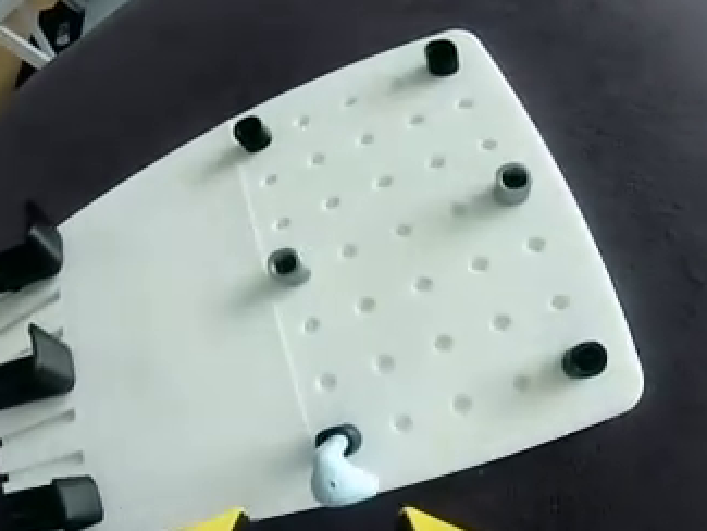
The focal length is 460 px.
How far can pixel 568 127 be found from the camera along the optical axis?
15.9cm

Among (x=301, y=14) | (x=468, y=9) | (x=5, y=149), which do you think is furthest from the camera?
(x=5, y=149)

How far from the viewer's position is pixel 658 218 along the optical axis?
0.464 ft

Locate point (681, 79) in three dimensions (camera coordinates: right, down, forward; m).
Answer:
(0.143, -0.090, 0.153)

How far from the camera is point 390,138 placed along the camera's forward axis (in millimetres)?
169

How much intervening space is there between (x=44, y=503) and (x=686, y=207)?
28.3 centimetres

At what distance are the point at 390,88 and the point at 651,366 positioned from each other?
0.141 metres

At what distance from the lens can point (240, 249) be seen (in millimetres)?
172

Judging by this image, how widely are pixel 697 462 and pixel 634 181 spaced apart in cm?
10.3

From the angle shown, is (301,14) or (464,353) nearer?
(464,353)

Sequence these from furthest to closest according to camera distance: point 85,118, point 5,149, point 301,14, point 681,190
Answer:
point 5,149 → point 85,118 → point 301,14 → point 681,190

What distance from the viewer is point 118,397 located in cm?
16.9

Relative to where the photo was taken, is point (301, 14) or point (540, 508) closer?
point (540, 508)

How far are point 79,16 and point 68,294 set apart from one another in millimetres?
1806

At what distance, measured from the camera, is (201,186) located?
7.31 inches

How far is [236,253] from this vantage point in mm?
172

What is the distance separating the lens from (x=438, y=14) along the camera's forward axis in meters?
0.191

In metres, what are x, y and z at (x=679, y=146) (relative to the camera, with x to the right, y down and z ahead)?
(0.128, -0.054, 0.146)

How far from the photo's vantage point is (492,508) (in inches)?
5.07

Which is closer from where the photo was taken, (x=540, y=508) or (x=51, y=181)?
(x=540, y=508)

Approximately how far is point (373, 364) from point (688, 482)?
12.0cm

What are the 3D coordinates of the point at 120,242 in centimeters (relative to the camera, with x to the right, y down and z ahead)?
(-10.4, -1.4, 19.0)

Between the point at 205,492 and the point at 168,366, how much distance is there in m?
0.051
